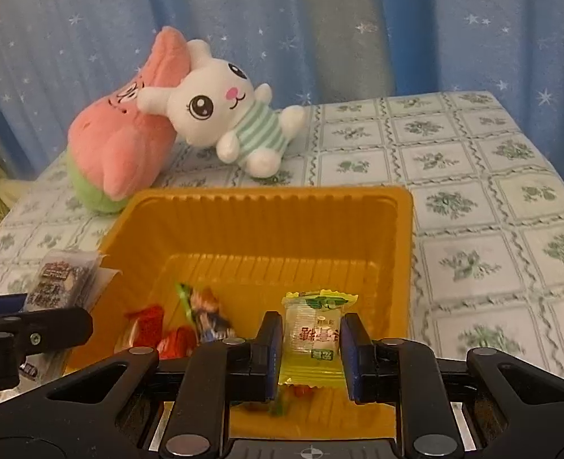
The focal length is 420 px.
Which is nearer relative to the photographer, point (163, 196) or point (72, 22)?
point (163, 196)

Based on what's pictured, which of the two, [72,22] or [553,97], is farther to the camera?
[72,22]

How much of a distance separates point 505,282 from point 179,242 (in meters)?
0.312

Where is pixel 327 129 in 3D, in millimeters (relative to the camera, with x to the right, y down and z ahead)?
(63, -139, 581)

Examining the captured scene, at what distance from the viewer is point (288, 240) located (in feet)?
1.261

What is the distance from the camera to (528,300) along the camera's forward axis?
11.90 inches

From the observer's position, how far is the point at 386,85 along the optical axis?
2.059ft

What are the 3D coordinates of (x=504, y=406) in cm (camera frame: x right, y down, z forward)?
(3.8, 3.1, 6.2)

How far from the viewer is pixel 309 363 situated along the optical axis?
128 mm

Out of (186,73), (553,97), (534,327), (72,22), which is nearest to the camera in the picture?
(534,327)

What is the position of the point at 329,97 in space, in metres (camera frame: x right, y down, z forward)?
(0.078, -0.223, 0.687)

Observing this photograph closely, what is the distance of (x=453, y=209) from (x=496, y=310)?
132mm

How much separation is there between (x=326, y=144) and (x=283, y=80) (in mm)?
270

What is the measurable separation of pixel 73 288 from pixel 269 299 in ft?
0.656

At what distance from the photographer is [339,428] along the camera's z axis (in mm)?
247

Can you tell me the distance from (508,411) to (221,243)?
362 mm

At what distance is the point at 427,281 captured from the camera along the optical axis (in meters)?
0.345

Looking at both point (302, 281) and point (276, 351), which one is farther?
point (302, 281)

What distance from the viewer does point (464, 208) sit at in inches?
15.78

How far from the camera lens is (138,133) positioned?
46.8 cm

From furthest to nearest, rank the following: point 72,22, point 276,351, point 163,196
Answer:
point 72,22 → point 163,196 → point 276,351

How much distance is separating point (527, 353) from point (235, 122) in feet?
1.266

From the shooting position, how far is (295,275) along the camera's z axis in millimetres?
379
